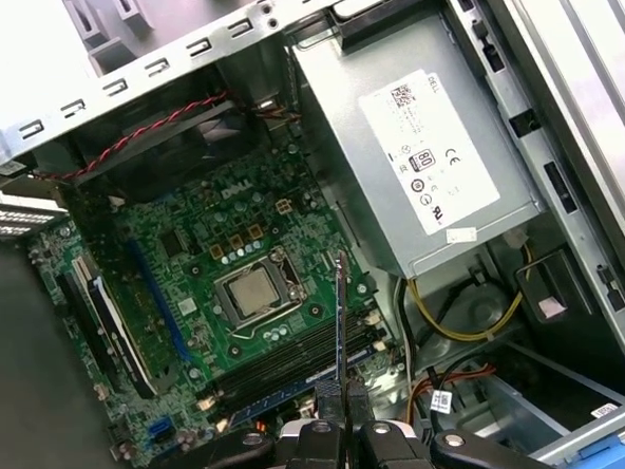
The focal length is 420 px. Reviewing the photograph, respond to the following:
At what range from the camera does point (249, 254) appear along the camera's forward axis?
0.350 meters

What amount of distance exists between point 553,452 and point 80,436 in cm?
31.6

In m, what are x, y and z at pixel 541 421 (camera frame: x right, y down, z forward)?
(0.133, 0.109, 0.239)

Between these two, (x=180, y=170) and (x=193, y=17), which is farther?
(x=193, y=17)

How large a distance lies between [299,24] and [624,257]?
0.636ft

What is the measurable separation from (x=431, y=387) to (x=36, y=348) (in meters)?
0.301

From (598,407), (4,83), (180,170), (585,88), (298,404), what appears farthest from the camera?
(4,83)

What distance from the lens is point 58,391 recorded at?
1.032ft

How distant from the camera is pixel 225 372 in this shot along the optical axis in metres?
0.348

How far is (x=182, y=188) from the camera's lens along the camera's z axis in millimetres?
353

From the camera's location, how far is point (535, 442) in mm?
266

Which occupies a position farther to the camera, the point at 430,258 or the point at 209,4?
the point at 209,4

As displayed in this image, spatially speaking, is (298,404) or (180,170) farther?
(298,404)

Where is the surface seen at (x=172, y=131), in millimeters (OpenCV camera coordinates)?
(-71, -52, 212)

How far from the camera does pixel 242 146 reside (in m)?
0.284

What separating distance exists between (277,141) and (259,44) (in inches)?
5.84

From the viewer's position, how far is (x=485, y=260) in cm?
36.2

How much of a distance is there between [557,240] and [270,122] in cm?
21.4

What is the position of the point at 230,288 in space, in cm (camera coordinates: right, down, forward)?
(-6.7, 4.5, 34.6)

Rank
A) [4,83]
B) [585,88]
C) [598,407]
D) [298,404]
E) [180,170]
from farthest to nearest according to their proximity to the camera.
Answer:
1. [4,83]
2. [298,404]
3. [180,170]
4. [598,407]
5. [585,88]

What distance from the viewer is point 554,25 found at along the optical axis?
0.197 m

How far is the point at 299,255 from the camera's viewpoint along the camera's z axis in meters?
0.353

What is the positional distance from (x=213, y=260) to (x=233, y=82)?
0.161 metres
